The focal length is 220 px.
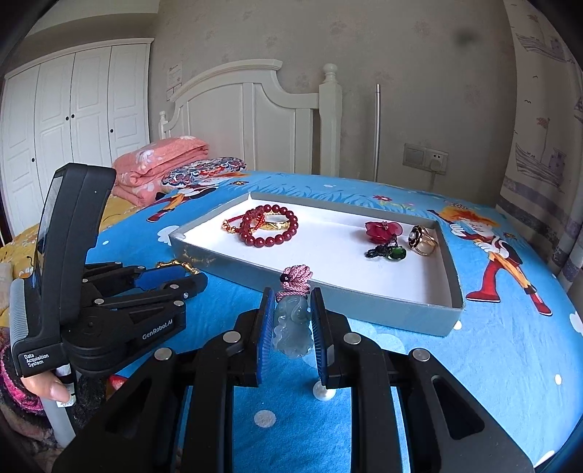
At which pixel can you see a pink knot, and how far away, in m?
(296, 275), 0.124 m

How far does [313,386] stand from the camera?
11.8 cm

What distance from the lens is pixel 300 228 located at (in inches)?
11.79

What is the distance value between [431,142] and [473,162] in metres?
0.18

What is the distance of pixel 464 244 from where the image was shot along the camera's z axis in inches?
10.29

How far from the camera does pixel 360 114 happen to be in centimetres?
75.0

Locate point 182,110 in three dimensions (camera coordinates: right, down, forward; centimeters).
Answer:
(-77.3, -91.3, 123.7)

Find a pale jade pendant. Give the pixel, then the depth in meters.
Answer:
[293,328], 0.105 meters

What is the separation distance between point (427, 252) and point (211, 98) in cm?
133.2

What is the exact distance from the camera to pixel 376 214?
285 millimetres

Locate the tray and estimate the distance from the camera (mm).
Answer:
[364, 302], 150 mm

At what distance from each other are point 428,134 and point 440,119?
0.257 ft

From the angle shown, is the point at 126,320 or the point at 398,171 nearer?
the point at 126,320

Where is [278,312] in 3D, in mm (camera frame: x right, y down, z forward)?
(-7, 36, 108)

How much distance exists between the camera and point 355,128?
78.7 cm

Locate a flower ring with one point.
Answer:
(420,238)

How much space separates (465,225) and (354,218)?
227 millimetres

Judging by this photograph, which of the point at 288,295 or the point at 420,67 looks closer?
the point at 288,295

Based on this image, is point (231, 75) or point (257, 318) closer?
point (257, 318)

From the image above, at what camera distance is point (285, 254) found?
246mm

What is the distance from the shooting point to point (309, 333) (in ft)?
0.35
